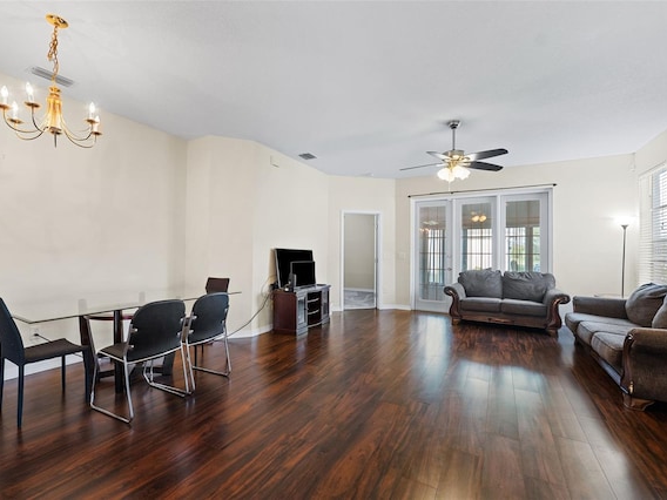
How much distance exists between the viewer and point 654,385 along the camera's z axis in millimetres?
2789

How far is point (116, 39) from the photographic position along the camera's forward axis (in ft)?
8.35

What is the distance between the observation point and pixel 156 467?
1.92 meters

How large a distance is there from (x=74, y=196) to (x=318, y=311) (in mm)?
3843

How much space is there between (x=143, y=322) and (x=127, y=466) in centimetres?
93

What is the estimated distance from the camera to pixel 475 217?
6.99 m

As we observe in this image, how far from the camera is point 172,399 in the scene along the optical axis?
110 inches

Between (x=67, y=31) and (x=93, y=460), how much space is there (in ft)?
10.0

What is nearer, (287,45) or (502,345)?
(287,45)

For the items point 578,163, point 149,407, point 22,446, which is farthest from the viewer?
point 578,163

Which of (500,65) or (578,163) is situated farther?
(578,163)

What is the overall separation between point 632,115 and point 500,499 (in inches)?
184

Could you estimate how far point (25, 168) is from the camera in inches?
127

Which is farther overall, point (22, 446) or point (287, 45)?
point (287, 45)

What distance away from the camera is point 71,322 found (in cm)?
360

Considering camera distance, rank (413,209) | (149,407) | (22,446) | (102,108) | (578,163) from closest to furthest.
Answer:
(22,446)
(149,407)
(102,108)
(578,163)
(413,209)

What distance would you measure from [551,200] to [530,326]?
2411mm

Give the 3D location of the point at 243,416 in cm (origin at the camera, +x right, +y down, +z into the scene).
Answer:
(-71, 130, 256)

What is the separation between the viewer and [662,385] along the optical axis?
9.09 feet

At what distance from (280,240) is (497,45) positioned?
3.94m

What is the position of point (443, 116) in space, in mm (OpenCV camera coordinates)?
(1335, -1634, 4145)

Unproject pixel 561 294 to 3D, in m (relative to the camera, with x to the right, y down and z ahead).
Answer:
(3.50, 0.68, 5.30)

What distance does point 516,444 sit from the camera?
229 cm
